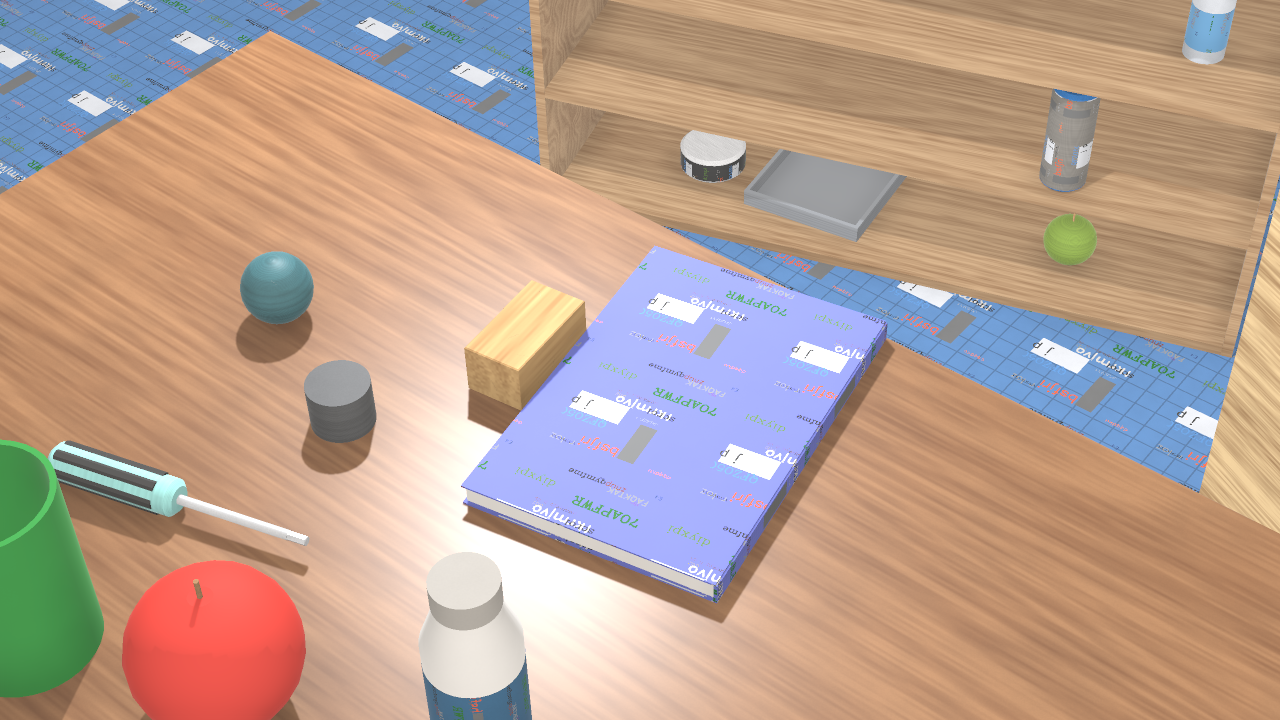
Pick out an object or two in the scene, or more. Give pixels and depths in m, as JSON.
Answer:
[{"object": "bottle", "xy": [472, 644], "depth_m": 0.769}, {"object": "screwdriver", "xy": [142, 487], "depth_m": 0.945}]

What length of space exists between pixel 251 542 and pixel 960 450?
0.359 m

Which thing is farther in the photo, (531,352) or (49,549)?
(531,352)

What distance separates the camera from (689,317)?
3.402ft

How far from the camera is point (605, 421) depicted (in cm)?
98.1

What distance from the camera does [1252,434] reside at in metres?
1.756

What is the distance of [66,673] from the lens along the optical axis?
0.880 meters

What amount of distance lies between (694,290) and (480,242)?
0.137m

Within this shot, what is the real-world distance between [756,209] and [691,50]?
0.216 metres

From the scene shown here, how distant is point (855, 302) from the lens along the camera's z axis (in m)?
2.318

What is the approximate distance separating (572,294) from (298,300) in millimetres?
151

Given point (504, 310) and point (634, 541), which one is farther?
point (504, 310)

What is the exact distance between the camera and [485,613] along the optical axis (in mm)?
762

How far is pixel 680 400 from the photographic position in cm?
99.1

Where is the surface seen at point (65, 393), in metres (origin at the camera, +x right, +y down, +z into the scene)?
(-0.306, 0.018, 1.022)

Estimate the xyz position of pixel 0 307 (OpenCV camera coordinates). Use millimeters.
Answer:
(-358, -29, 1074)

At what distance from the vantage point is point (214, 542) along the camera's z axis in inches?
37.14
